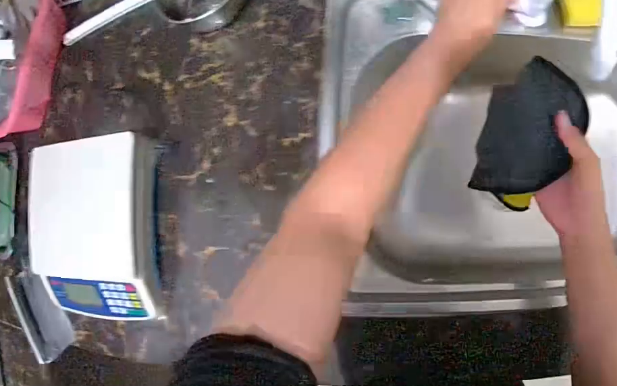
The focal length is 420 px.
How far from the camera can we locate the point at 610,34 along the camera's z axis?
0.216 meters

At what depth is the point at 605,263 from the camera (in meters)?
0.292

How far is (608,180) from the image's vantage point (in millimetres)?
541

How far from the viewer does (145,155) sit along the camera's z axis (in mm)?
489

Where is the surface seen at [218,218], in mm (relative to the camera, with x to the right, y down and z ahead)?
(-113, 31, 505)

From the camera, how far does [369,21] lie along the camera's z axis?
1.610ft

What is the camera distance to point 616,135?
1.698 ft

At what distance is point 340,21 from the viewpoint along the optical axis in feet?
1.615

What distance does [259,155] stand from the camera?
50.2 cm

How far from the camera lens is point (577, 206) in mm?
310
